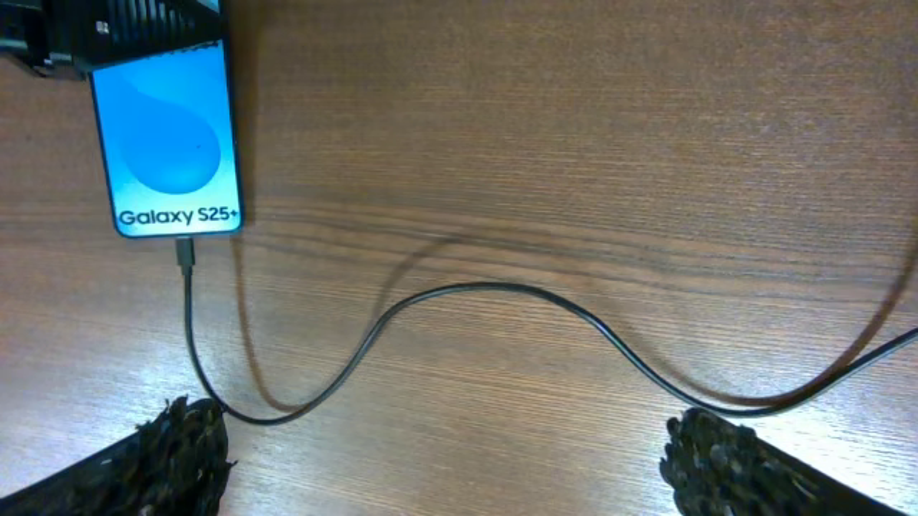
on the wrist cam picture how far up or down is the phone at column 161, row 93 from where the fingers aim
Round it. up by 4 centimeters
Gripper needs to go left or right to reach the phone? left
